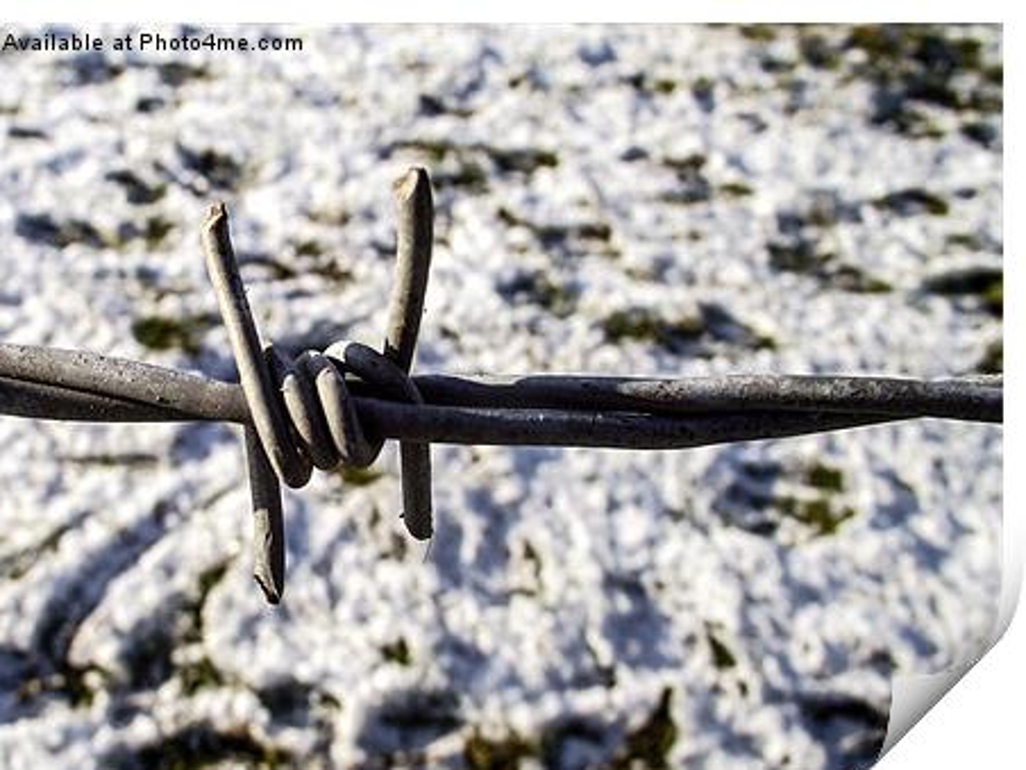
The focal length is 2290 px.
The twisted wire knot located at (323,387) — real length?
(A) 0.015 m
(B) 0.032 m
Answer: B
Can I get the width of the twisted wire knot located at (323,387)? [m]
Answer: 0.013 m
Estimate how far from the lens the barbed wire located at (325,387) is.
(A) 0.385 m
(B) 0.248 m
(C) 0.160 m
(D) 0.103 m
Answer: C
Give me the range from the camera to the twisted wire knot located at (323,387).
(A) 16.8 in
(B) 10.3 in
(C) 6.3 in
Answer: C
